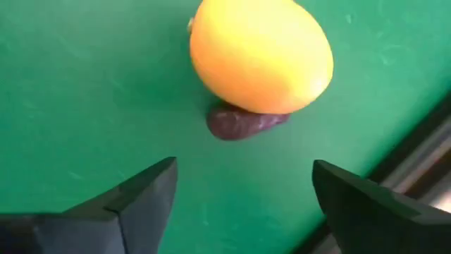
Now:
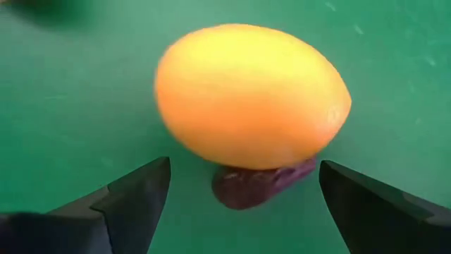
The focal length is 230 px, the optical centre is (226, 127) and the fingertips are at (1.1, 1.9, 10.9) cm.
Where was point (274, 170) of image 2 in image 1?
[259, 115]
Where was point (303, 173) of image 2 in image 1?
[278, 122]
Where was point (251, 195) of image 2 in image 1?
[238, 131]
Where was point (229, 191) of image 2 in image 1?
[223, 125]
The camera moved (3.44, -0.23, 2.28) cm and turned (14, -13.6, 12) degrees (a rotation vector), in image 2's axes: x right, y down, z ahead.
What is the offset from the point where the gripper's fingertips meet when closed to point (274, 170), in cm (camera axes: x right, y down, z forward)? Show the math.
In image 1: (259, 115)
Lens distortion: small
With the camera's turn undone = (259, 115) rotated by (-14, 13.6, -12) degrees = (321, 159)
Parallax in x = 321 - 274 = 47 px
Pixels from centre = 321 - 226 = 95 px
Depth = (focal length × move right - pixels from centre × move ahead) / parallax = (230 × 3.44 - 95 × 2.28) / 47 = (791.2 - 216.6) / 47 = 574.6 / 47 = 12.2 cm
Right of the camera = (x - centre x) × depth / focal length = (274 - 226) × 12.2 / 230 = 2.5 cm
Down from the camera = (y - centre y) × depth / focal length = (170 - 127) × 12.2 / 230 = 2.3 cm
Offset = (right, down, depth) - fingertips = (2.5, 2.3, 12.2) - (1.1, 1.9, 10.9) = (1.4, 0.4, 1.3) cm
Would closing now pinch that exact spot? maybe
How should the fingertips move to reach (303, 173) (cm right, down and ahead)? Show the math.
In image 1: (278, 122)
Lens distortion: small
With the camera's turn undone = (278, 122) rotated by (-14, 13.6, -12) degrees = (345, 163)
Parallax in x = 345 - 303 = 42 px
Pixels from centre = 345 - 226 = 119 px
Depth = (focal length × move right - pixels from centre × move ahead) / parallax = (230 × 3.44 - 119 × 2.28) / 42 = (791.2 - 271.32) / 42 = 519.88 / 42 = 12.4 cm
Right of the camera = (x - centre x) × depth / focal length = (303 - 226) × 12.4 / 230 = 4.2 cm
Down from the camera = (y - centre y) × depth / focal length = (173 - 127) × 12.4 / 230 = 2.5 cm
Offset = (right, down, depth) - fingertips = (4.2, 2.5, 12.4) - (1.1, 1.9, 10.9) = (3.1, 0.6, 1.5) cm
Would closing now pinch that exact spot? maybe
